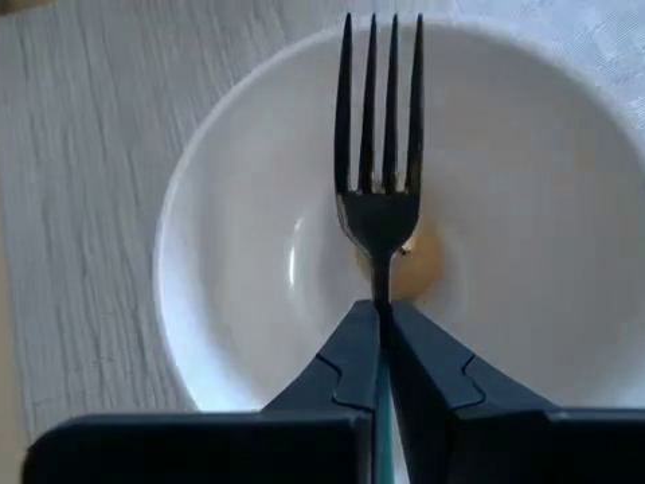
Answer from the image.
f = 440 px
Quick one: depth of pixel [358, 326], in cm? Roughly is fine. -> 9 cm
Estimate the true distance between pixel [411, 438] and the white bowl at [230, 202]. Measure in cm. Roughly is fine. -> 10 cm
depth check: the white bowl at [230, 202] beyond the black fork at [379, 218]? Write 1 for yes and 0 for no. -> 1
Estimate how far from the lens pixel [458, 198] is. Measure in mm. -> 187 mm
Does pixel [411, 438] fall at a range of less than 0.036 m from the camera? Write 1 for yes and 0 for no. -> 0
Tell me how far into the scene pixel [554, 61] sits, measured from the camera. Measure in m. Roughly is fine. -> 0.13 m
